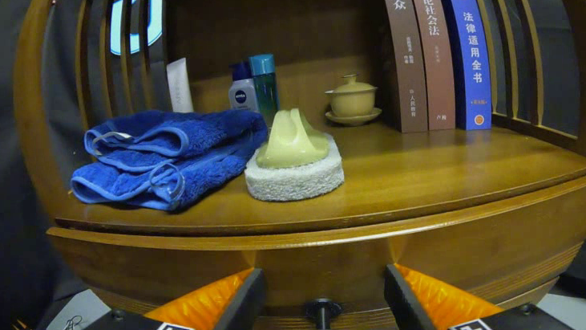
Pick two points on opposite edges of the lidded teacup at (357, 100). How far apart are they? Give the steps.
True size ≈ 6.9 cm
Edges: (329, 100), (375, 100)
Apparent size = 375 - 329 = 46 px
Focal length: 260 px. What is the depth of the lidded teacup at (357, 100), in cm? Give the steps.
Distance = focal length · true size / apparent size = 260 · 6.9 / 46 = 39.0 cm
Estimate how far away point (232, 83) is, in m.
0.405
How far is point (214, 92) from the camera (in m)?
0.450
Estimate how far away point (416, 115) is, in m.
0.310
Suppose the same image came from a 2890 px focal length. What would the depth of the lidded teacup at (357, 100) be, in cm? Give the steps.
Distance = focal length · true size / apparent size = 2890 · 6.9 / 46 = 433.5 cm
